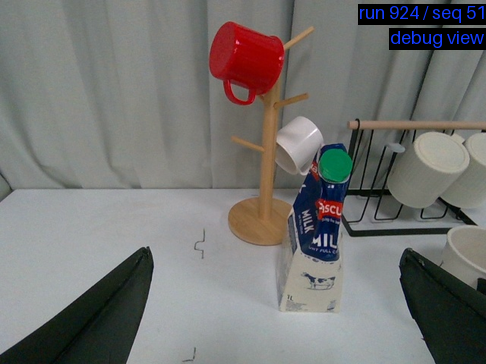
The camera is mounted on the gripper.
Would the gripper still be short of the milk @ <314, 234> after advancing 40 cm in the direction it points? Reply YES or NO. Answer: NO.
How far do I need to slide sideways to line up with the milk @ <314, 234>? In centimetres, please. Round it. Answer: right 6
